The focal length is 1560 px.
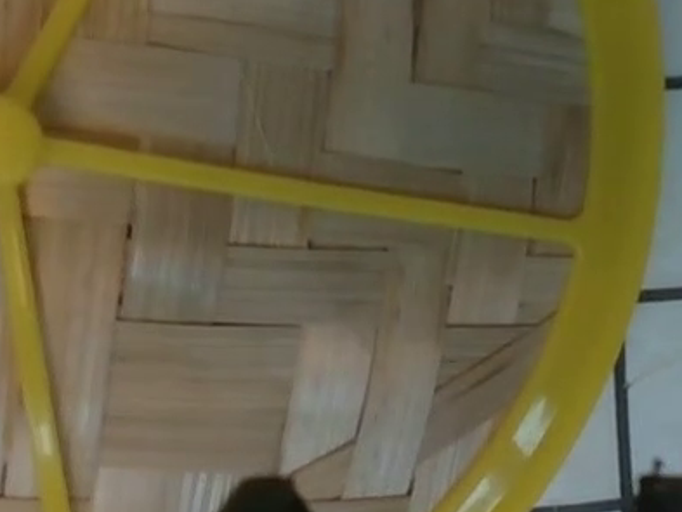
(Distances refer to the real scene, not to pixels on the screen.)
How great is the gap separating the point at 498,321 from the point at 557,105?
0.038 m

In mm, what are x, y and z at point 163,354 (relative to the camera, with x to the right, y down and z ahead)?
(-27, 15, 245)

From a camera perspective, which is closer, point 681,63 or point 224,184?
point 224,184

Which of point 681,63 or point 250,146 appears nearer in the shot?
point 250,146

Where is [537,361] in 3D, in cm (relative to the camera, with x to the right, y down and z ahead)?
(3.3, 1.8, 26.6)

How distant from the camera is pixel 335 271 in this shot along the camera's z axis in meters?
0.249

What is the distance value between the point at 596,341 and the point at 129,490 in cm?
8.2

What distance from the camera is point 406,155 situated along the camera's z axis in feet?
0.817

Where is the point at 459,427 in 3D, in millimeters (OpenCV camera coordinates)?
(20, 29, 264)

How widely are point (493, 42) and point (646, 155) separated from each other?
3.5 centimetres

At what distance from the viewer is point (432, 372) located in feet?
0.851

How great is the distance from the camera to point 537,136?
0.257 meters

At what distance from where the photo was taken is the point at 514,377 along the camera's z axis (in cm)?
26.5

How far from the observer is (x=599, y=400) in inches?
11.26

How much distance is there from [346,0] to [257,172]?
0.030m

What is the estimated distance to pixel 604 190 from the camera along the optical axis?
263mm

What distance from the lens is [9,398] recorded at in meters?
0.242

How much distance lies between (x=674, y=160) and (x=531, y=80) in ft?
0.133

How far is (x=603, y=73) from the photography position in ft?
0.855

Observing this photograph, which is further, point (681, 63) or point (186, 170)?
point (681, 63)
